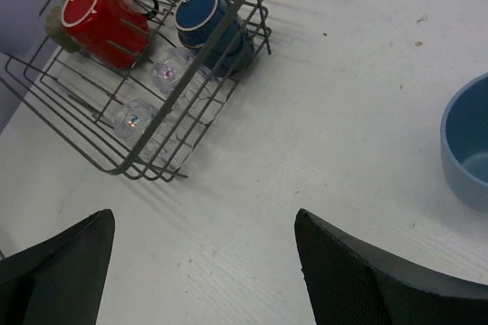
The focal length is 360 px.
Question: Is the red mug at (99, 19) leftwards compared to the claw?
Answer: yes

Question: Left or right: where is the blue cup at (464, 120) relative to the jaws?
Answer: Hmm, right.

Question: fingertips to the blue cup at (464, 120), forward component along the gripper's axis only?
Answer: I'd say 9.7 cm.

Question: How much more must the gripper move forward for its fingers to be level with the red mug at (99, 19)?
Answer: About 33.8 cm, forward only.

